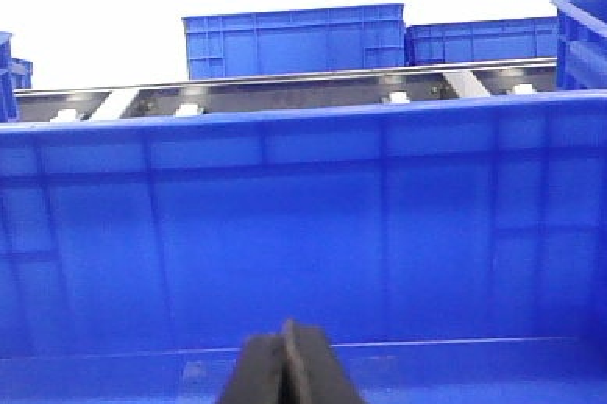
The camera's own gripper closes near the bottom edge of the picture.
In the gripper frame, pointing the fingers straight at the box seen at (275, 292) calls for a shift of 2 mm left and 165 mm down.
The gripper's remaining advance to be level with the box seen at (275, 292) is 329 mm.
